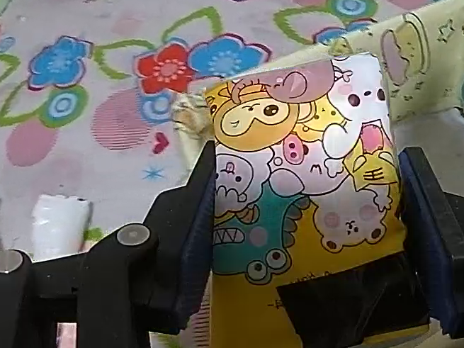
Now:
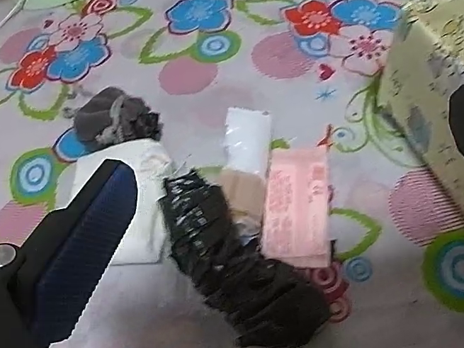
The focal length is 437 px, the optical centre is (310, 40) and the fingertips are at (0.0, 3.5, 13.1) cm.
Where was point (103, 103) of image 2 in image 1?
out of view
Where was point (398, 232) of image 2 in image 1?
out of view
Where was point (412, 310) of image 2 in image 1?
out of view
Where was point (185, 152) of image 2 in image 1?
[14, 235]
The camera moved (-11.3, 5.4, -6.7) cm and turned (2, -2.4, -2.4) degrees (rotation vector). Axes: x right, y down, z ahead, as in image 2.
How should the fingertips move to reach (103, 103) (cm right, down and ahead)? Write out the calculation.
Same point in image 1: out of view, so can't triangulate
Depth by eye ≈ 29.6 cm
Right of the camera ≈ -15.4 cm
Down from the camera ≈ 4.6 cm
Offset = (right, down, depth) - fingertips = (-15.4, 4.6, 29.6) - (0.0, 3.5, 13.1) = (-15.4, 1.1, 16.5) cm
Between the fingers? no
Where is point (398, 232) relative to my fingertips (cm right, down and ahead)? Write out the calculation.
Same point in image 1: out of view, so can't triangulate
Depth by eye ≈ 24.6 cm
Right of the camera ≈ 5.4 cm
Down from the camera ≈ 11.8 cm
Offset = (right, down, depth) - fingertips = (5.4, 11.8, 24.6) - (0.0, 3.5, 13.1) = (5.4, 8.3, 11.5) cm
Between the fingers? no
